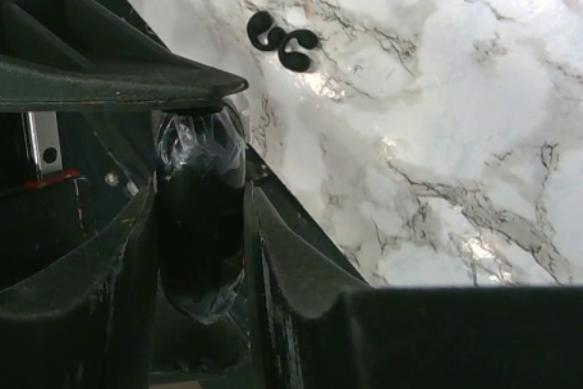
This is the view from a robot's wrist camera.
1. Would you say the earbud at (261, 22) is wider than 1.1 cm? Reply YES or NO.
YES
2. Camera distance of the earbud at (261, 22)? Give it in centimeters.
32.3
